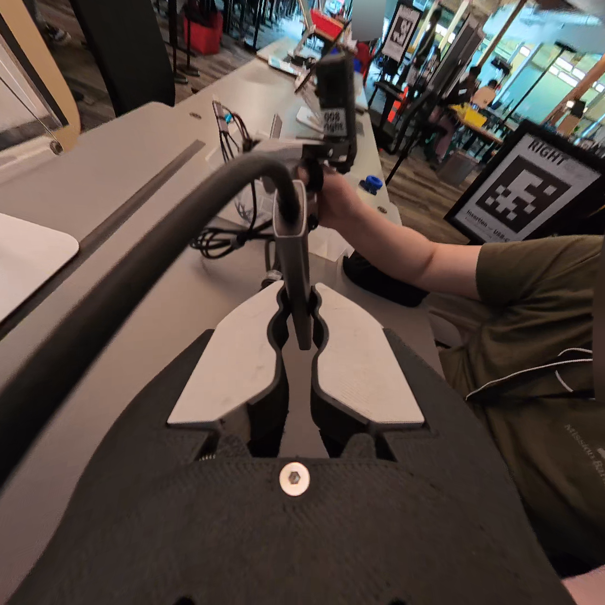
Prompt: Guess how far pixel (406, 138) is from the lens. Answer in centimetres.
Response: 396.7 cm.

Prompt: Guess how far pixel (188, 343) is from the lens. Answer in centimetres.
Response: 31.9 cm.

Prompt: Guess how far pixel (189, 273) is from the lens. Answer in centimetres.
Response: 38.3 cm.

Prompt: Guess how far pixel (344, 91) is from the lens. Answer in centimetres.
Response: 30.5 cm.

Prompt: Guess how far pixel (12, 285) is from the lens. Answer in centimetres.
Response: 28.4 cm.

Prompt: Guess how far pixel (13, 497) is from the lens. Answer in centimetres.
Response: 19.7 cm.

